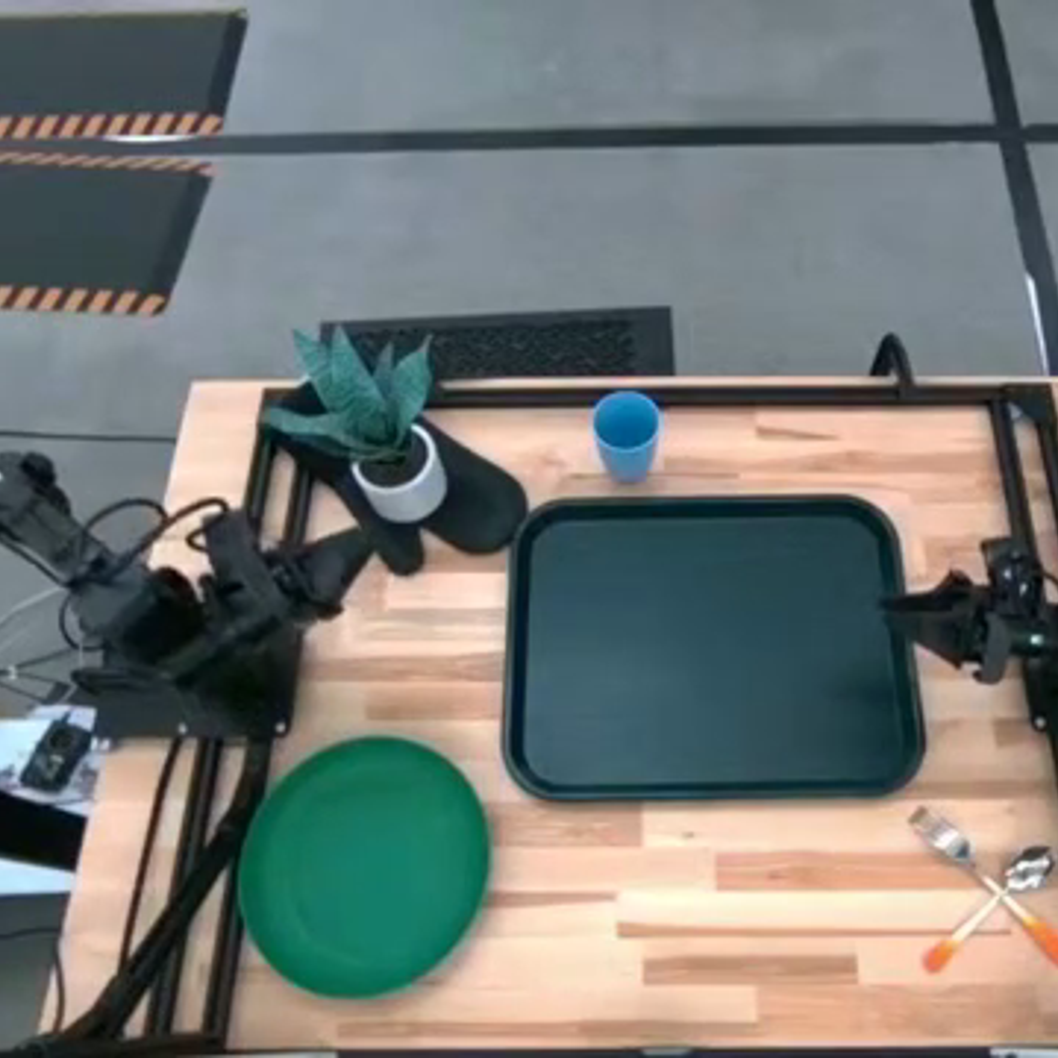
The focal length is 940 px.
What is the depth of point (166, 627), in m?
0.727
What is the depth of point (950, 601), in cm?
91.2
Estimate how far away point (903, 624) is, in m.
0.850
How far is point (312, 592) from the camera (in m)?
0.750
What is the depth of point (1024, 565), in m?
0.818
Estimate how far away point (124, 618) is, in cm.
69.8
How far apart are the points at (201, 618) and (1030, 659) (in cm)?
72.0
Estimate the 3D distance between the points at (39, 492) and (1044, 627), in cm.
91.8
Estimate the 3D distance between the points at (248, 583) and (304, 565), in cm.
7.2
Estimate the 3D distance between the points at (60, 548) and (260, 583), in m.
0.253
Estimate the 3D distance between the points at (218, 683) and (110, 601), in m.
0.238
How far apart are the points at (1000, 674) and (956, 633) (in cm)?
6.0
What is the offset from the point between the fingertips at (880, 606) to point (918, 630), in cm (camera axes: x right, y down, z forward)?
2.5, 1.8, -3.9
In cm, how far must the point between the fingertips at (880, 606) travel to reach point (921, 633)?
5.2
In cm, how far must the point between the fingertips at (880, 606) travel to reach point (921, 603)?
5.2
